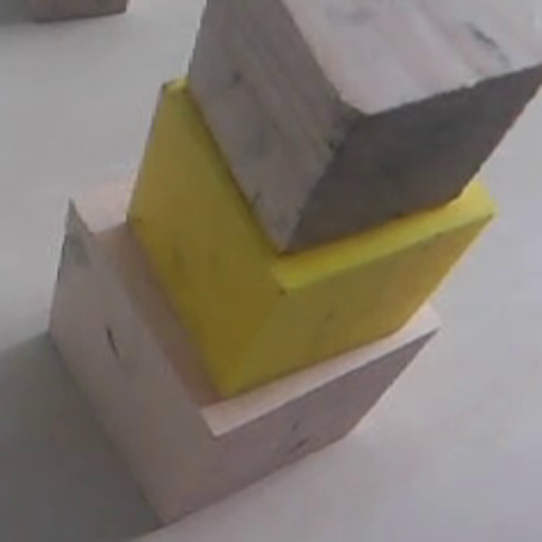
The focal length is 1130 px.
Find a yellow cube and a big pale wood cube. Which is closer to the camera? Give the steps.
Yellow cube: at (265, 313), depth ~ 25.7 cm
Big pale wood cube: at (366, 63), depth ~ 21.2 cm
Comparison: 21.2 < 25.7
Closer: big pale wood cube
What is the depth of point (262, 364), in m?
0.285
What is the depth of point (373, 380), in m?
0.332
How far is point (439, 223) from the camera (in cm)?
26.0
